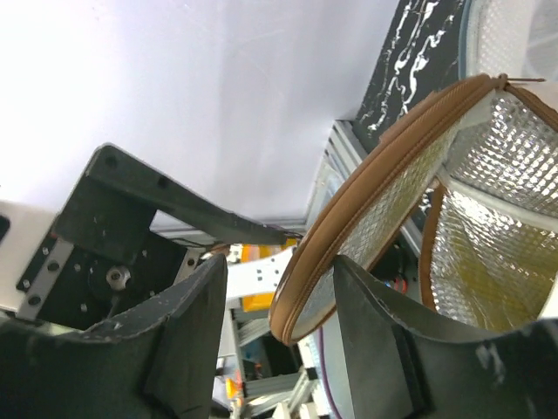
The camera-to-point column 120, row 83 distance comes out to 0.537 metres.
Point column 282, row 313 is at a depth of 0.143 metres.
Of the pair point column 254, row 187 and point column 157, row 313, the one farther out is point column 254, row 187.
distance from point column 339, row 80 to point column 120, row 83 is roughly 0.370 metres
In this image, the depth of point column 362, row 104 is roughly 0.588 metres.
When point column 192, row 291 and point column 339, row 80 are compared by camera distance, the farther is point column 339, row 80.
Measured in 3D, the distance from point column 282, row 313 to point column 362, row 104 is 0.519 metres.
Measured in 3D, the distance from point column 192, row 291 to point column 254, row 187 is 0.669 metres.
